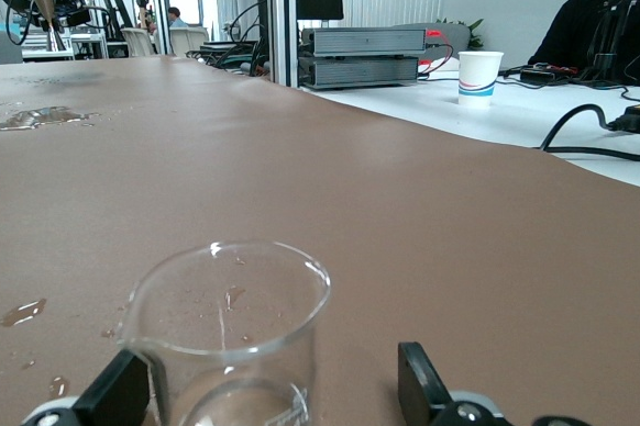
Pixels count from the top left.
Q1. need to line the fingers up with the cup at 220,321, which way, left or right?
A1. Left.

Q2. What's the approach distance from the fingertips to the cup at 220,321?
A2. 0.024 meters.

